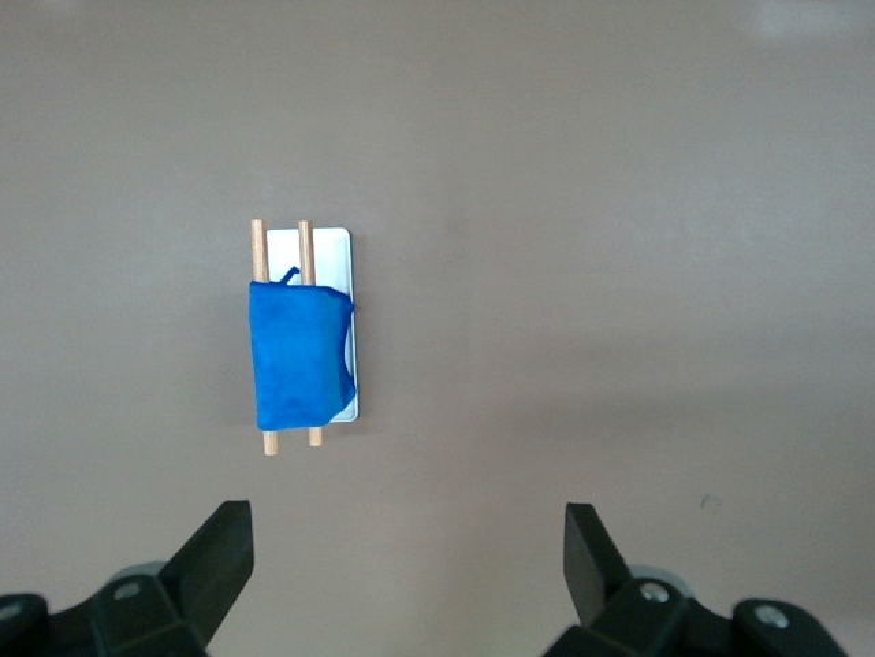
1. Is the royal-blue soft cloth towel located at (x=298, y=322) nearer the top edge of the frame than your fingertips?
Yes.
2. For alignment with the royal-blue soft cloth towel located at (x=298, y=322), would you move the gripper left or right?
My answer: left.
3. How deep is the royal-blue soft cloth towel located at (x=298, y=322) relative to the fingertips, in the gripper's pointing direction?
Still 38.5 centimetres.
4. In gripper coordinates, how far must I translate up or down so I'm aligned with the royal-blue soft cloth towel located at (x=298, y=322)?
The gripper should go 4.1 centimetres up.
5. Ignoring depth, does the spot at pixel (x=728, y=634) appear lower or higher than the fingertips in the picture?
In the picture, the spot at pixel (x=728, y=634) appears lower than the fingertips.
